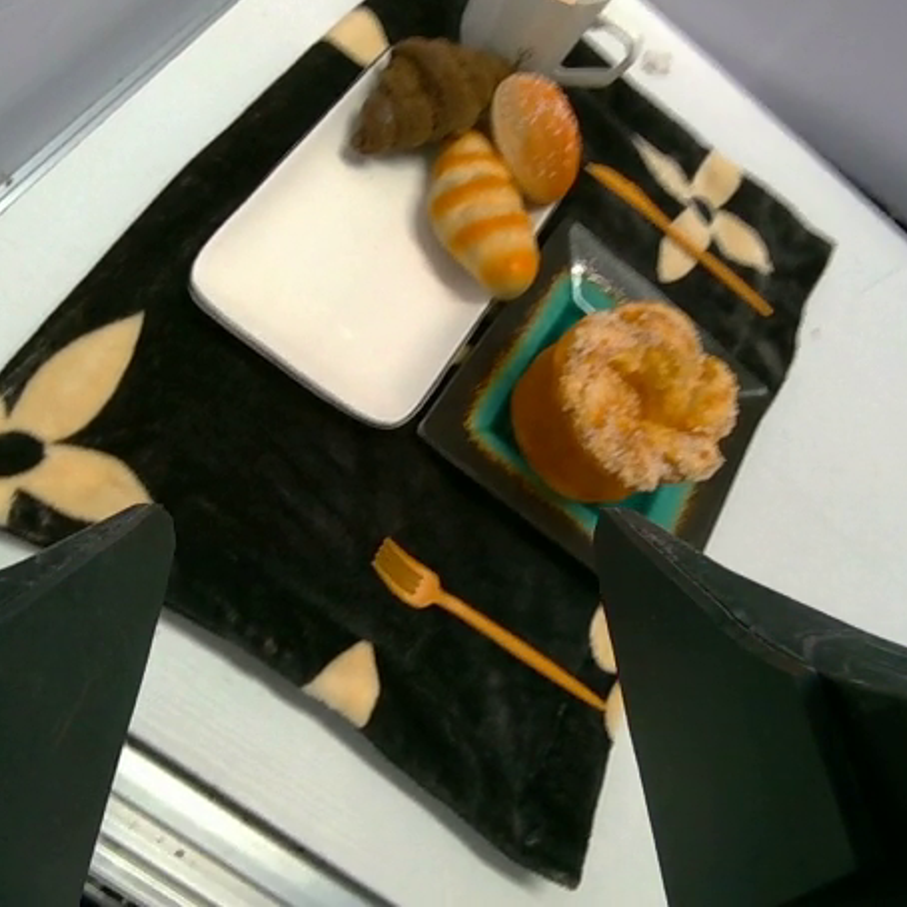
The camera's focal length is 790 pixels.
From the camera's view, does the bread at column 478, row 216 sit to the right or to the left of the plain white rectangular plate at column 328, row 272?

Right.

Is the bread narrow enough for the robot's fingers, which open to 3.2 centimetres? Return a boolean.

False

